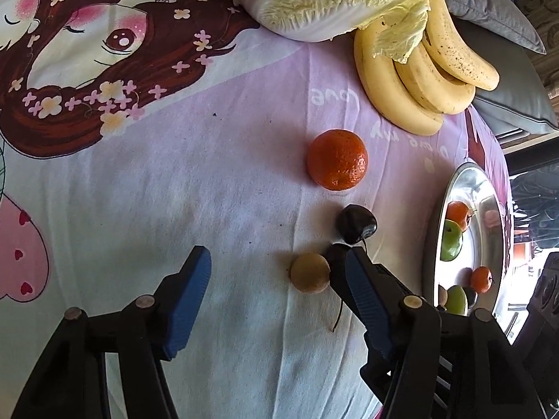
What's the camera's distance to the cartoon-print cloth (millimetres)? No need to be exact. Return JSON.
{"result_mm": 143}
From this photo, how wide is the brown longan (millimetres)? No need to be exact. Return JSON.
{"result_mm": 24}
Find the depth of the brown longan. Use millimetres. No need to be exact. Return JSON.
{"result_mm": 142}
